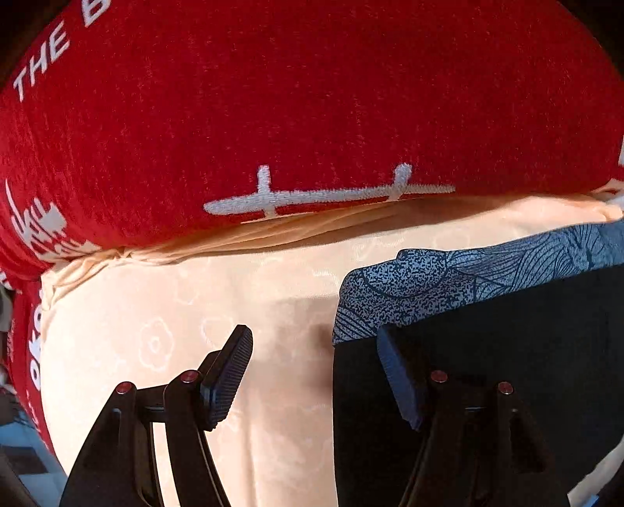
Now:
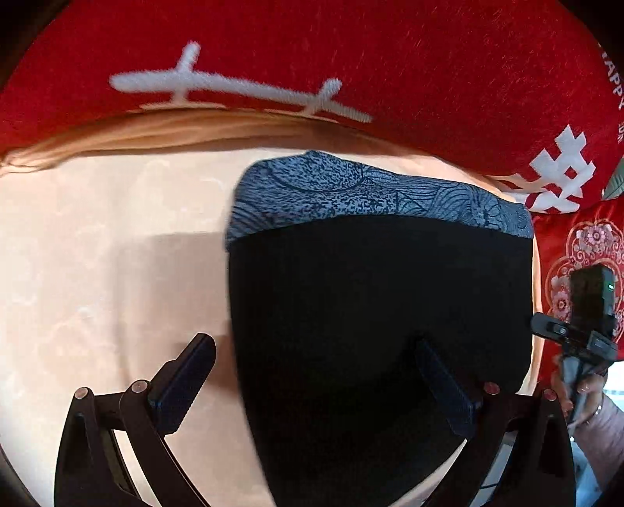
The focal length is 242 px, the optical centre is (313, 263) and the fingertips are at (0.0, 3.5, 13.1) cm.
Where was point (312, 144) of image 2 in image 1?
[412, 218]
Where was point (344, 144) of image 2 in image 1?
[441, 211]
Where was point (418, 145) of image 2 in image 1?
[509, 192]
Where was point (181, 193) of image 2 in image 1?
[296, 283]
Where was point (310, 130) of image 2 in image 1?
[406, 207]
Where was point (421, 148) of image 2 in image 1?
[515, 192]
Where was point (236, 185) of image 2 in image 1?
[340, 290]
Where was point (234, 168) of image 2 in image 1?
[342, 258]
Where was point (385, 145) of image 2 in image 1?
[481, 201]
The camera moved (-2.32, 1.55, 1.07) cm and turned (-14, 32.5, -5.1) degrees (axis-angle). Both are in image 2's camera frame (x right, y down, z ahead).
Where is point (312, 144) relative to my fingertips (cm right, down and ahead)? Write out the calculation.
Match in image 1: (412, 218)
Lens distortion: too large to triangulate
Depth by eye ≈ 17.9 cm
Right of the camera ≈ 0.0 cm
Down from the camera ≈ -9.7 cm
From the fingertips = (right, down, depth) - fingertips = (0.0, -9.7, 17.9) - (0.0, 3.5, 13.1) = (0.0, -13.2, 4.8) cm
Between the fingers? no
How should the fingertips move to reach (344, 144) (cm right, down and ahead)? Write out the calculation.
Match in image 1: (441, 211)
Lens distortion: too large to triangulate
Depth by eye ≈ 18.9 cm
Right of the camera ≈ 2.7 cm
Down from the camera ≈ -10.2 cm
From the fingertips = (right, down, depth) - fingertips = (2.7, -10.2, 18.9) - (0.0, 3.5, 13.1) = (2.7, -13.7, 5.8) cm
Between the fingers? no
